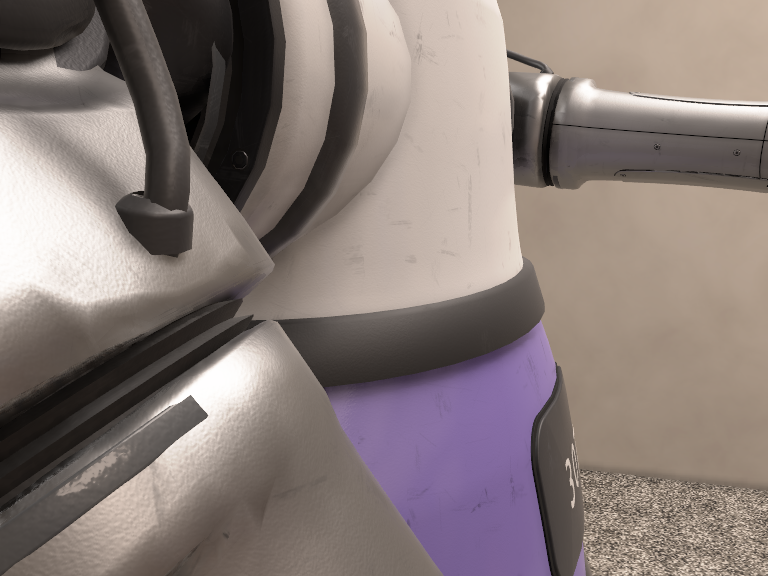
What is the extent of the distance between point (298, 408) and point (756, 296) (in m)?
2.479

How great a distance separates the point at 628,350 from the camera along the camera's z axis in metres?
2.423

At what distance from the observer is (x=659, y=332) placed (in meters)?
2.380

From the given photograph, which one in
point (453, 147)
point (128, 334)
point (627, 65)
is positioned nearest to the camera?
point (128, 334)

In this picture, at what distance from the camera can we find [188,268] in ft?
0.324

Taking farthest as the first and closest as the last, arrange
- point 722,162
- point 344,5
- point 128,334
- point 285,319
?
point 722,162 → point 285,319 → point 344,5 → point 128,334

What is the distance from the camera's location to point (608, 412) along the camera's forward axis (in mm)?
2483

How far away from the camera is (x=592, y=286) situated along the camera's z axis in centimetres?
242.3

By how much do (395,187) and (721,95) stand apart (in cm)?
227.4

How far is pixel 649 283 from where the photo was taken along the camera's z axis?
2.362 metres

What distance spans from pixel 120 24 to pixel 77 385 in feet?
0.158

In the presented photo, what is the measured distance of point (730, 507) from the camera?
88.66 inches

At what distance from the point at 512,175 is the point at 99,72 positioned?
252mm

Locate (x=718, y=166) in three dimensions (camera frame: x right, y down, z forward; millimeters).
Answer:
(227, -82, 477)

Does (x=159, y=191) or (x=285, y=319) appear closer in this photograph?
(x=159, y=191)

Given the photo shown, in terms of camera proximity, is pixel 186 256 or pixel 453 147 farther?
pixel 453 147

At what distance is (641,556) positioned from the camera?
1.990 metres

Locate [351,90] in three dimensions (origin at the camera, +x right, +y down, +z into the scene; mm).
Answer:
(-9, -54, 193)

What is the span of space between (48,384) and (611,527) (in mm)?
2312

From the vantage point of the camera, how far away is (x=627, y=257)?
7.774ft

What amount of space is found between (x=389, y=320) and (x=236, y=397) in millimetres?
161

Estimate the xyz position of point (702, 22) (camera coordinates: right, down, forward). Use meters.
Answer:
(0.986, -0.822, 2.176)

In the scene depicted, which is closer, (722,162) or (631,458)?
(722,162)
